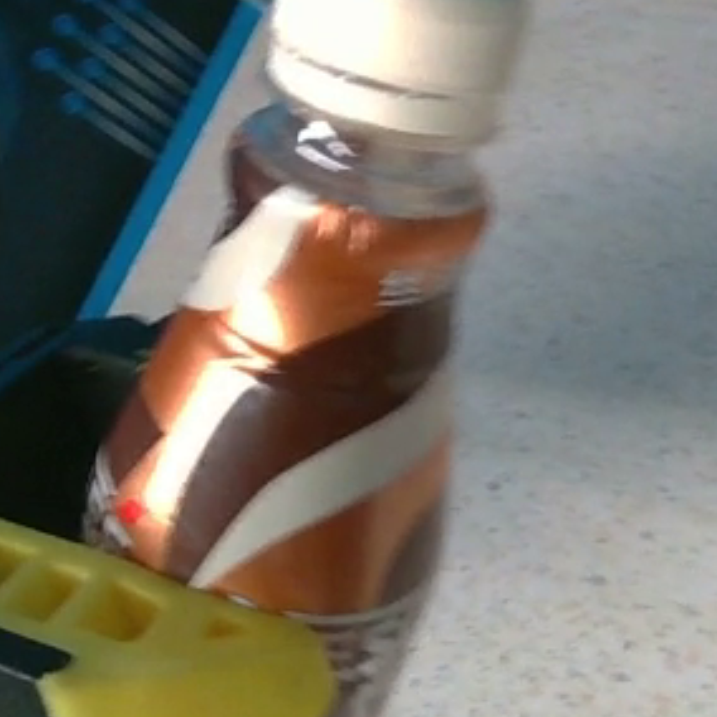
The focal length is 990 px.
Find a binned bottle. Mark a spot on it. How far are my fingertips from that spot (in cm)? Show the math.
Where the fingertips would meet: at (356, 637), depth ≈ 9.3 cm
Binned bottle: at (273, 463), depth ≈ 14.0 cm
Ahead = object depth - fingertip depth = 14.0 - 9.3 = 4.7 cm
Right of the fingertips ≈ -1.1 cm
Down from the fingertips ≈ -0.7 cm
Total distance = √(ahead² + right² + down²) = √(4.7² + (-1.1)² + (-0.7)²) = 4.9 cm
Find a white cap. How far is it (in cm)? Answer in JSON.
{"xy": [397, 34], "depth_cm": 12.3}
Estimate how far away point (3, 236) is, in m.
0.837
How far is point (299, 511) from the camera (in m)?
0.142
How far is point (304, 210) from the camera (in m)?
0.131
